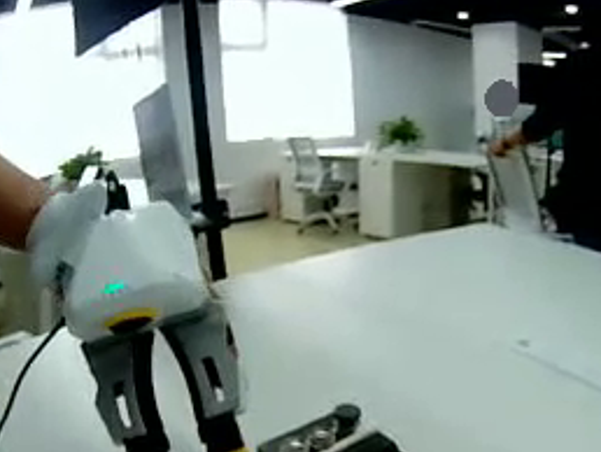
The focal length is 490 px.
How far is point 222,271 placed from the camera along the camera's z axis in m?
1.05

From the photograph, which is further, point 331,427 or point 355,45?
point 355,45

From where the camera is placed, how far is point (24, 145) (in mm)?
3773

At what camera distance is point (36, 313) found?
2.09 metres

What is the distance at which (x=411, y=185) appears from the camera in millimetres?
3948

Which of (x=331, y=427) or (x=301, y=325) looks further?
(x=301, y=325)

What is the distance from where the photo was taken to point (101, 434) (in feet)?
1.35

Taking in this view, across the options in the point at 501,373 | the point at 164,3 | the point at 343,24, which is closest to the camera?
the point at 501,373

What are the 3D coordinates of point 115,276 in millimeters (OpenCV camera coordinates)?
(-87, 20, 222)

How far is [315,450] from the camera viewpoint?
30.6cm

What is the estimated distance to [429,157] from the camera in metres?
3.73

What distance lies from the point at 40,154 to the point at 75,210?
166.55 inches

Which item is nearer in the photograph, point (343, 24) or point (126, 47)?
point (126, 47)

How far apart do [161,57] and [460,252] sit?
13.297ft

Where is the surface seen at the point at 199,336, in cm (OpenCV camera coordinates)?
(-5.9, 6.3, 27.8)

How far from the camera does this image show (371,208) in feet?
13.31

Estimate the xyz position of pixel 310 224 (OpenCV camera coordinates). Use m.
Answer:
(0.099, -0.012, 4.685)

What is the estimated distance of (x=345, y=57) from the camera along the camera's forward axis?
530.5 centimetres

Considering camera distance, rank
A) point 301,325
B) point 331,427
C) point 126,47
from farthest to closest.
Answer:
point 126,47 → point 301,325 → point 331,427

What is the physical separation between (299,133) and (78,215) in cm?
499.5

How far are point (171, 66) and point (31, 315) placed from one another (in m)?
2.94

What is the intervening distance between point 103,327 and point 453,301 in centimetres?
57.9

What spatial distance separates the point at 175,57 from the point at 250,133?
1.08m
